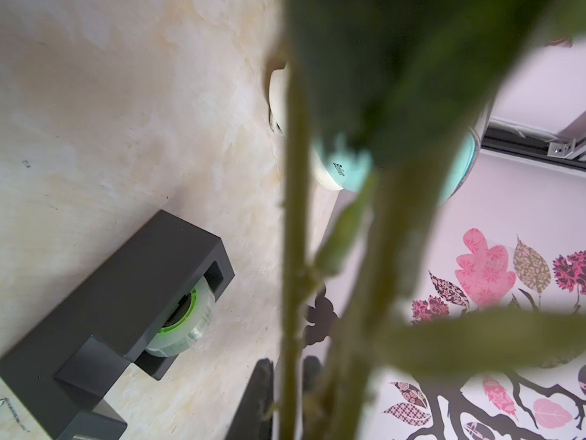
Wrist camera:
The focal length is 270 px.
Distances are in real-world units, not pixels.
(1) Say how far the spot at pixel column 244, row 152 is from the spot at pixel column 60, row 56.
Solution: ~158 mm
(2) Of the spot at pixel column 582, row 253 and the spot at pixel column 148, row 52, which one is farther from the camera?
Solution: the spot at pixel column 582, row 253
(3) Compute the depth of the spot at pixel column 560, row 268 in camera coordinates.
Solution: ~572 mm
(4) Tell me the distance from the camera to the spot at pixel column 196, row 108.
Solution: ~196 mm
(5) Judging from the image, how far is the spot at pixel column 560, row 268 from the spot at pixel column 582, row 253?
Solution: ~49 mm
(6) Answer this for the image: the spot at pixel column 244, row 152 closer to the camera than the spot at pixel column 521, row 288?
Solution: yes
